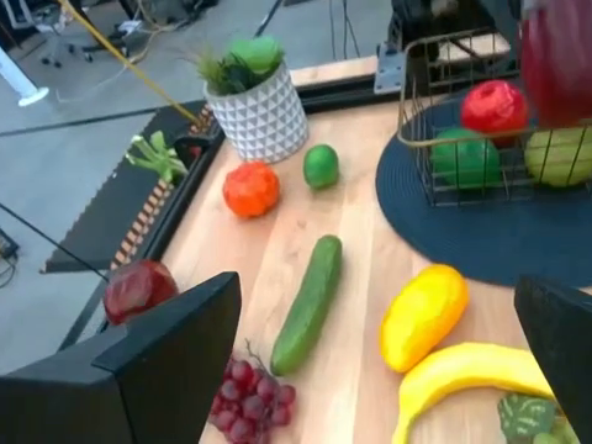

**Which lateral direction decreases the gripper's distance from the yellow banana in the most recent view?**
right

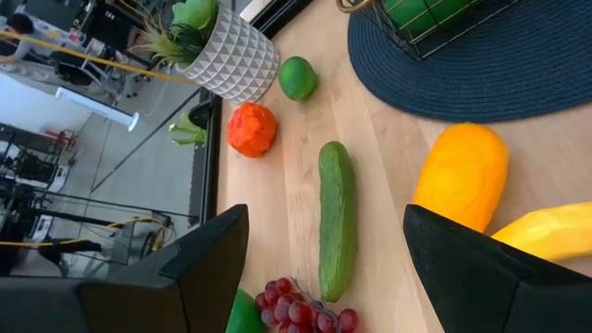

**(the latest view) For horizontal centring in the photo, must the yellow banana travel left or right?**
left

